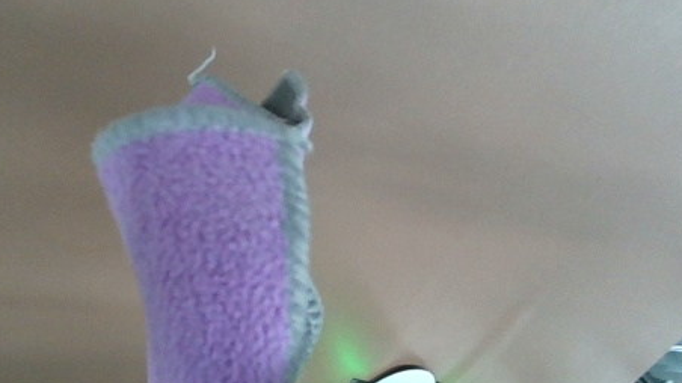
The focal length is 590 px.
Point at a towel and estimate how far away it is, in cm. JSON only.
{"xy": [201, 175], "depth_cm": 12.2}
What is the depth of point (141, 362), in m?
0.71
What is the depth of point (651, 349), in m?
1.19
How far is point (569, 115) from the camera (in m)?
0.68
